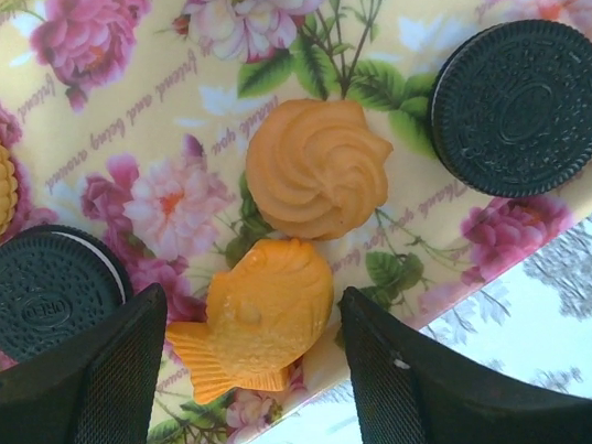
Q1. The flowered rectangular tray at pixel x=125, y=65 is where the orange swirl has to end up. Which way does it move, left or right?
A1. left

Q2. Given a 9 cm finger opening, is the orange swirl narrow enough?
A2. yes

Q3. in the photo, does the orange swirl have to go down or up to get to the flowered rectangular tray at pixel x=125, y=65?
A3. up

